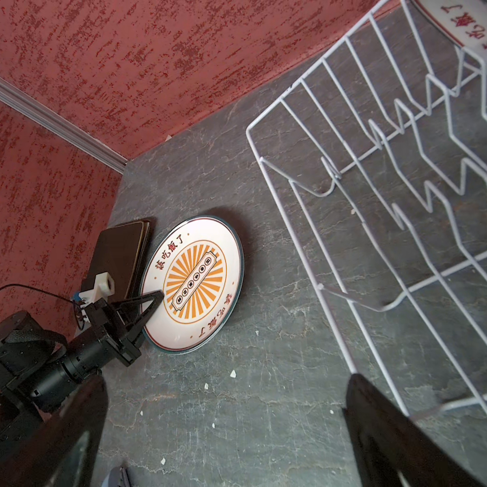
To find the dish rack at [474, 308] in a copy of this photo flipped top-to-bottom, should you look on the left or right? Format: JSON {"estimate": "right"}
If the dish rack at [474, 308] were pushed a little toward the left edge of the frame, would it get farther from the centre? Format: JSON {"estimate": "no"}
